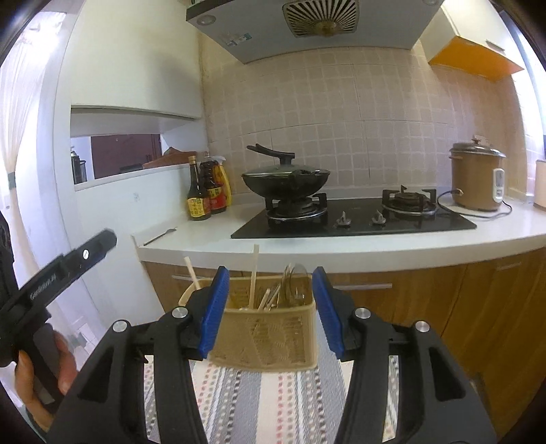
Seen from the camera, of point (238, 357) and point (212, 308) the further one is point (238, 357).
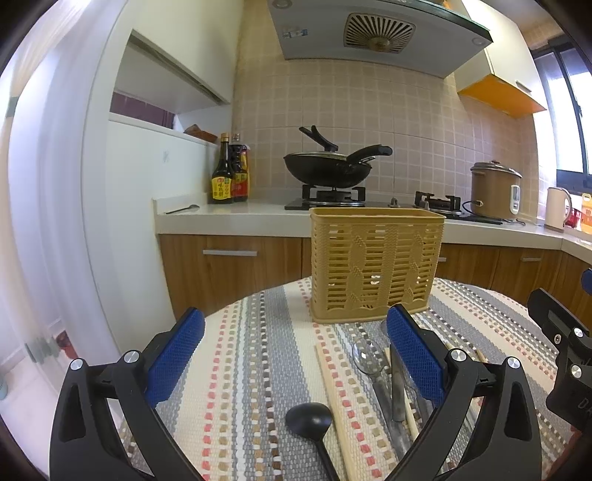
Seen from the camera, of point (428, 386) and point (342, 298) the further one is point (342, 298).
